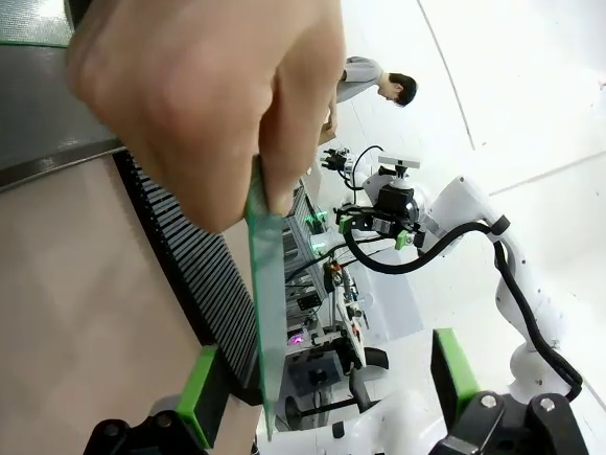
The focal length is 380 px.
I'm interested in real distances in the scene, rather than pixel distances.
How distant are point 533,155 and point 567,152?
1.744 ft

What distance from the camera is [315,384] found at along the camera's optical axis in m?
3.089

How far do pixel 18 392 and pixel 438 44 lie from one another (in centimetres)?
426.6

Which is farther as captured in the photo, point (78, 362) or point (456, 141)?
point (456, 141)

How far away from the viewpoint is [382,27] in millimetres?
3536

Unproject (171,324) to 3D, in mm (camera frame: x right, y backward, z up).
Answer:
(-160, -432, -118)

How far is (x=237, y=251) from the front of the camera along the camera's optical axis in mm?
722

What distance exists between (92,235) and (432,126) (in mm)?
3976

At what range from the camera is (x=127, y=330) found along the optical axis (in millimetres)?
351

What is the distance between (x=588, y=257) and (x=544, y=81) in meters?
2.414

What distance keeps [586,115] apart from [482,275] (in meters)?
2.480

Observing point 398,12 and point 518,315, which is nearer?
point 518,315

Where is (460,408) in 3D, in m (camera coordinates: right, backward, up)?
(0.043, -0.089, -0.049)

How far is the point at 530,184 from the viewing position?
3.903m

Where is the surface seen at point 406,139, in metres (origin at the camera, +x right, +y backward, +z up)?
(1.112, -3.880, 0.940)

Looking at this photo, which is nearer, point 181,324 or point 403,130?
point 181,324

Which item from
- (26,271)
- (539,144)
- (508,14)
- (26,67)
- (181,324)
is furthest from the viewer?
(539,144)

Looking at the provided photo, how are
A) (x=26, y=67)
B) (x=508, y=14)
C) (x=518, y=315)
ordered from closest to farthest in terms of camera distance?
1. (x=26, y=67)
2. (x=518, y=315)
3. (x=508, y=14)

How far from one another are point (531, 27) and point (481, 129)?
1436mm

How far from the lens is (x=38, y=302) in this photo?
249 mm

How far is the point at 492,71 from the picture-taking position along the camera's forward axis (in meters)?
3.578

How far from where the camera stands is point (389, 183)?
0.675 metres

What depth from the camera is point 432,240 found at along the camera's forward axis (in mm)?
722
